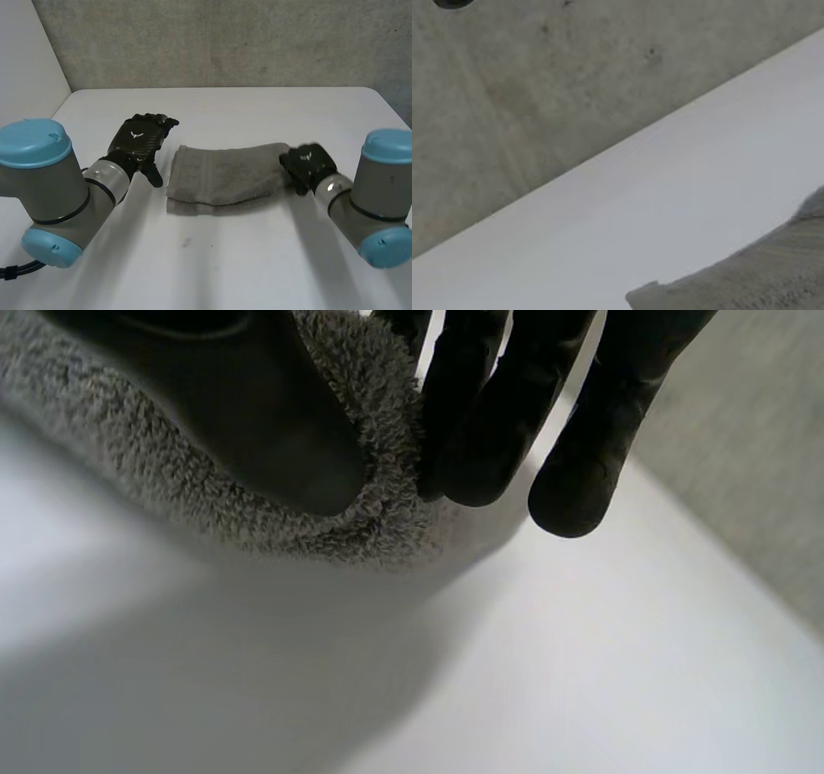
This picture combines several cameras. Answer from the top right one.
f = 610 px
Estimate the camera's range to point [693, 199]. Tell me briefly.
Answer: 51.1 cm or so.
Estimate the camera's range to point [459, 184]. Tell me briefly.
Answer: 65.4 cm or so.
Estimate the camera's range to point [440, 25]. Tell me briefly.
Answer: 63.5 cm or so.
